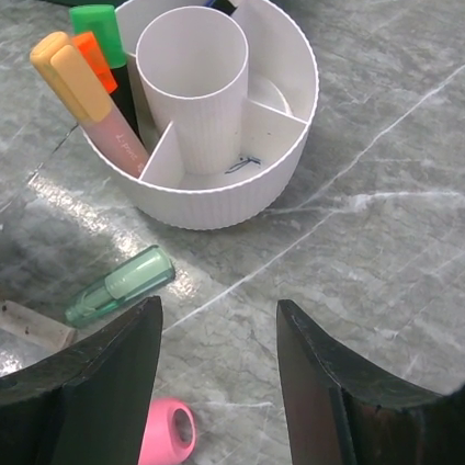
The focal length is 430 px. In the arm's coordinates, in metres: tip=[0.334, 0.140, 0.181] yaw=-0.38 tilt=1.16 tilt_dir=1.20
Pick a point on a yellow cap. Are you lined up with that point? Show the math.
Yellow cap: pixel (56, 59)
Where the gripper would land if lowered straight down: (230, 347)
Error right in the picture ≈ -0.082 m
Error up in the picture ≈ 0.127 m
Picture right, in the arm's axes = (cos(yaw), sin(yaw)) = (cos(-0.38), sin(-0.38)) = (0.929, -0.371)
Picture up, in the arm's axes = (-sin(yaw), cos(yaw)) = (0.371, 0.929)
Move = error right × picture right + error up × picture up = -0.082 × (0.929, -0.371) + 0.127 × (0.371, 0.929) = (-0.029, 0.148) m
Goal = tip + move = (0.334, 0.140) + (-0.029, 0.148) = (0.305, 0.288) m
Distance to move = √((-0.029)² + 0.148²) = 0.151 m
Lined up (within 0.02 m)? 0.151 ≥ 0.02, so no
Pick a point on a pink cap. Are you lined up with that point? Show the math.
Pink cap: pixel (163, 449)
Where the gripper would land if lowered straight down: (230, 347)
Error right in the picture ≈ -0.039 m
Error up in the picture ≈ -0.064 m
Picture right, in the arm's axes = (cos(yaw), sin(yaw)) = (cos(-0.38), sin(-0.38)) = (0.929, -0.371)
Picture up, in the arm's axes = (-sin(yaw), cos(yaw)) = (0.371, 0.929)
Move = error right × picture right + error up × picture up = -0.039 × (0.929, -0.371) + (-0.064) × (0.371, 0.929) = (-0.060, -0.045) m
Goal = tip + move = (0.334, 0.140) + (-0.060, -0.045) = (0.274, 0.095) m
Distance to move = √((-0.060)² + (-0.045)²) = 0.075 m
Lined up (within 0.02 m)? 0.075 ≥ 0.02, so no
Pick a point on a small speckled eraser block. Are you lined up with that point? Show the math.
Small speckled eraser block: pixel (18, 320)
Where the gripper would land if lowered straight down: (230, 347)
Error right in the picture ≈ -0.151 m
Error up in the picture ≈ 0.016 m
Picture right, in the arm's axes = (cos(yaw), sin(yaw)) = (cos(-0.38), sin(-0.38)) = (0.929, -0.371)
Picture up, in the arm's axes = (-sin(yaw), cos(yaw)) = (0.371, 0.929)
Move = error right × picture right + error up × picture up = -0.151 × (0.929, -0.371) + 0.016 × (0.371, 0.929) = (-0.134, 0.071) m
Goal = tip + move = (0.334, 0.140) + (-0.134, 0.071) = (0.200, 0.211) m
Distance to move = √((-0.134)² + 0.071²) = 0.152 m
Lined up (within 0.02 m)? 0.152 ≥ 0.02, so no
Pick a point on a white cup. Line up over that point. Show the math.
White cup: pixel (193, 49)
Where the gripper would land if lowered straight down: (230, 347)
Error right in the picture ≈ -0.021 m
Error up in the picture ≈ 0.170 m
Picture right, in the arm's axes = (cos(yaw), sin(yaw)) = (cos(-0.38), sin(-0.38)) = (0.929, -0.371)
Picture up, in the arm's axes = (-sin(yaw), cos(yaw)) = (0.371, 0.929)
Move = error right × picture right + error up × picture up = -0.021 × (0.929, -0.371) + 0.170 × (0.371, 0.929) = (0.044, 0.166) m
Goal = tip + move = (0.334, 0.140) + (0.044, 0.166) = (0.378, 0.306) m
Distance to move = √(0.044² + 0.166²) = 0.172 m
Lined up to begin with (within 0.02 m)? 0.172 ≥ 0.02, so no
